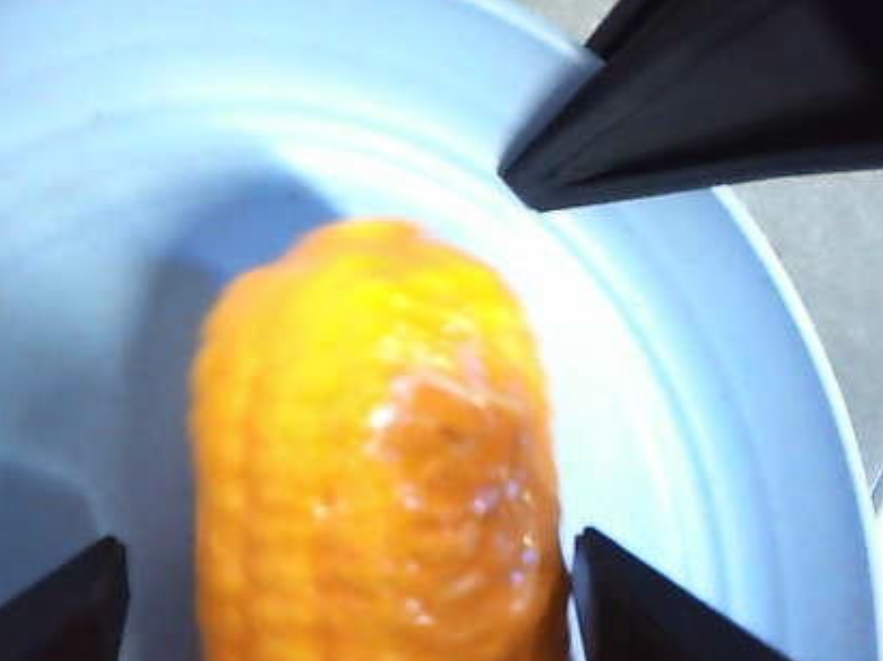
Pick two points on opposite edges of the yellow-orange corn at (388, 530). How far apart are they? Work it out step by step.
Real size ~ 4.3 cm
Edges: (198, 537), (556, 525)
Size in the image = sqrt((556 - 198)**2 + (537 - 525)**2) = 358 px
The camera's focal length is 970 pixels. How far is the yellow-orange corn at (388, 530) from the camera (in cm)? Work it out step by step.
Depth = focal length * real size / size in the image = 970 * 4.3 / 358 = 11.7 cm
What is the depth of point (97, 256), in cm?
14.1
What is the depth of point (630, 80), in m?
0.133
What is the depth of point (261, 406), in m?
0.113
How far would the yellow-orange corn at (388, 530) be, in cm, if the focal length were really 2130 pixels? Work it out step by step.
Depth = focal length * real size / size in the image = 2130 * 4.3 / 358 = 25.6 cm
